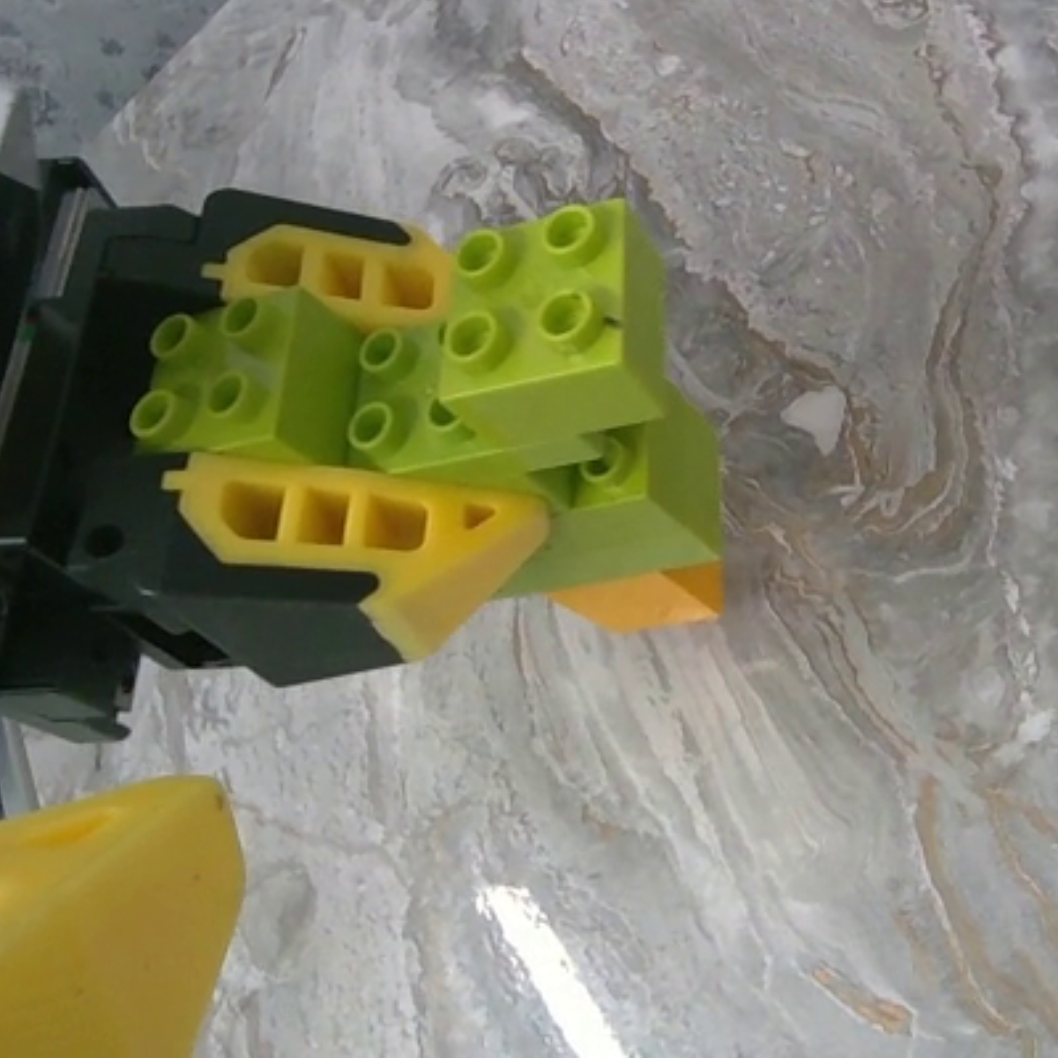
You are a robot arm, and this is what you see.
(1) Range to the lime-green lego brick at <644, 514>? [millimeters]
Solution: 199 mm
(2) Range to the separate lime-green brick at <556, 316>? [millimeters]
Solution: 159 mm
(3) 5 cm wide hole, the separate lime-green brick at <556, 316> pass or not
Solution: Yes
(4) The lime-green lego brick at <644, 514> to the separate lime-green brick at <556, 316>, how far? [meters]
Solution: 0.053 m
